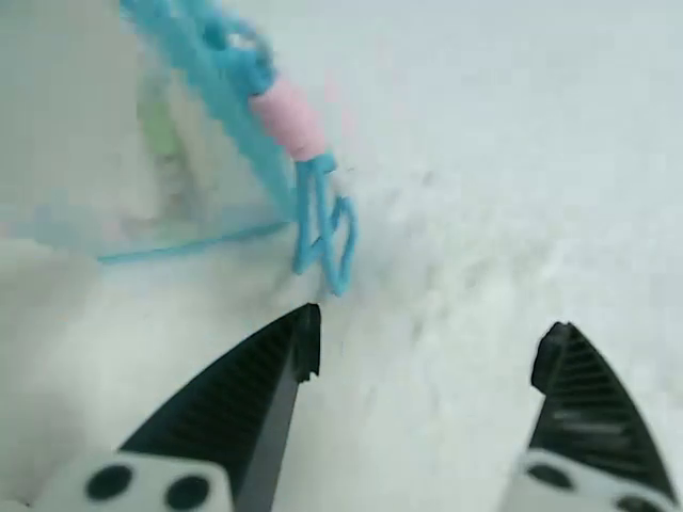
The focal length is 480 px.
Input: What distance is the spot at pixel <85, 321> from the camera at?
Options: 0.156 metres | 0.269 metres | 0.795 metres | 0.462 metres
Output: 0.269 metres
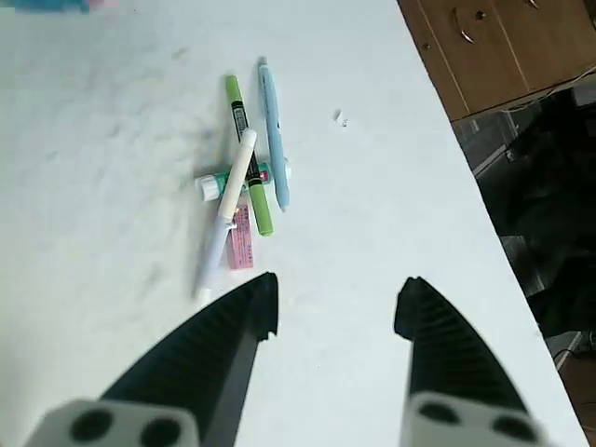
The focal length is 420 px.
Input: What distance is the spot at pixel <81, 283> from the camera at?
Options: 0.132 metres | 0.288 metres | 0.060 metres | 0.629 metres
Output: 0.288 metres
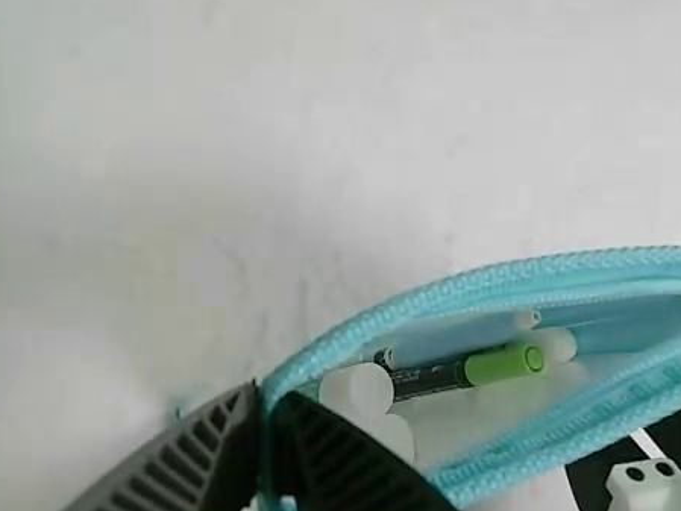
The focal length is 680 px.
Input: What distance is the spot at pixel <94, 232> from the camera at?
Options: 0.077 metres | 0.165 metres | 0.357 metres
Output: 0.357 metres
